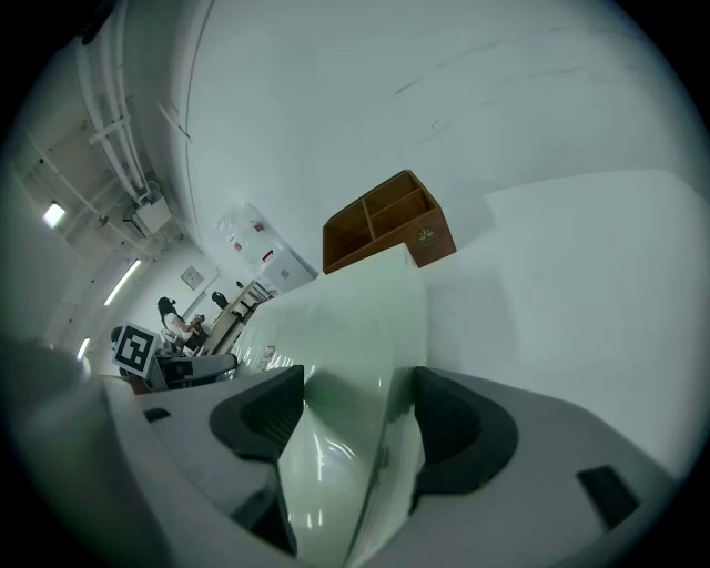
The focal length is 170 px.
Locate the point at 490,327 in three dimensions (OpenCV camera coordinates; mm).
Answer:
(125, 41, 130)

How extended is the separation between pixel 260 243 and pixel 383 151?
104.7cm

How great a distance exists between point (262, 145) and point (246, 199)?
20.14 inches

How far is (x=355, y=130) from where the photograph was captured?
436 mm

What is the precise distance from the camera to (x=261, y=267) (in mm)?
1152

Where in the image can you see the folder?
(355, 321)

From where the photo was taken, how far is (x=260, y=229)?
3.656 ft

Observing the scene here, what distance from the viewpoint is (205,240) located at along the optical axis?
2515mm

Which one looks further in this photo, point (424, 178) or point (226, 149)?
point (226, 149)

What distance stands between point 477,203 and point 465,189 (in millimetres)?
228

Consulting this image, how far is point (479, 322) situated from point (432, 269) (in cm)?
11.0

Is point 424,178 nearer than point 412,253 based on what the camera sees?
No

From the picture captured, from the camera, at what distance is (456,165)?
15.42 inches

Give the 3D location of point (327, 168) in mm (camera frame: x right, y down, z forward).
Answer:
(-119, -467, 592)

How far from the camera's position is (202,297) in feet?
12.41

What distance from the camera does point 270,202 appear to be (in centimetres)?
91.5

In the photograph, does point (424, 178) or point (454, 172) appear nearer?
point (454, 172)

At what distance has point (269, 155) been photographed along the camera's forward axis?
0.64 meters
